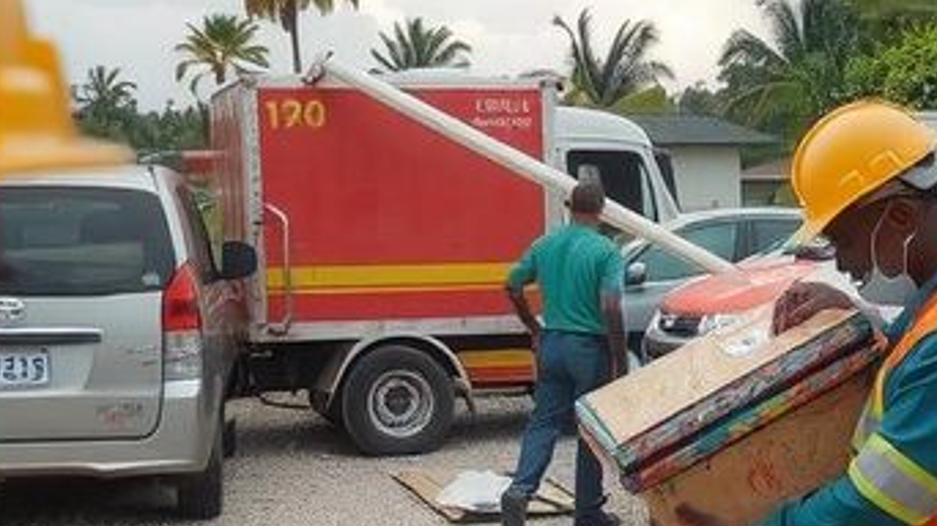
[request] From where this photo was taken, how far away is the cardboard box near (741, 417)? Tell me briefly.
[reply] The cardboard box near (741, 417) sits 176.4 in from the camera.
